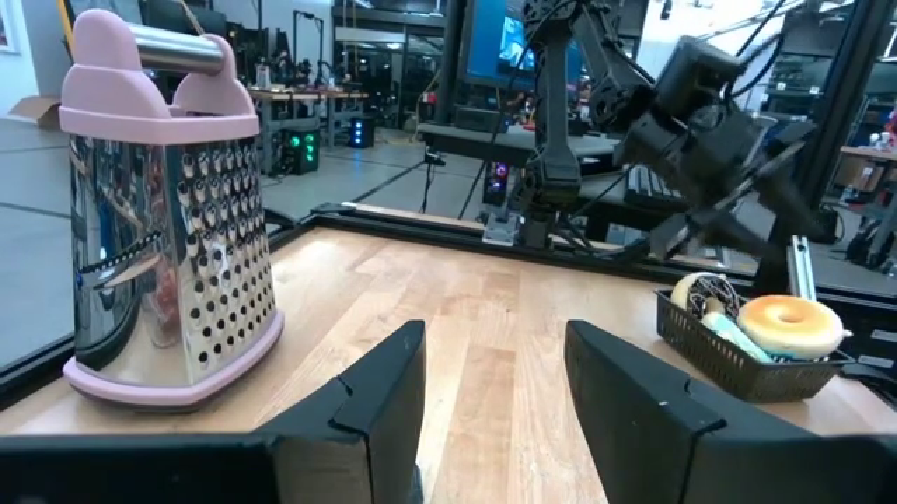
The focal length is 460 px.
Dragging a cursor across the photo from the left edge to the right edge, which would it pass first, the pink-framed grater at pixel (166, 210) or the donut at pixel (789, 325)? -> The pink-framed grater.
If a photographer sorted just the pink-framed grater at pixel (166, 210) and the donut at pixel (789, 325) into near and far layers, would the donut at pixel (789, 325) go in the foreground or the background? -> The background.
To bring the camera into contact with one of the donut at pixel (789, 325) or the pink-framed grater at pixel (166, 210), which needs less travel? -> The pink-framed grater.
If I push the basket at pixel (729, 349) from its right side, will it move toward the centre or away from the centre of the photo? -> Toward the centre.
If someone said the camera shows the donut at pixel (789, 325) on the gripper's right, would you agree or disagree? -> Agree.
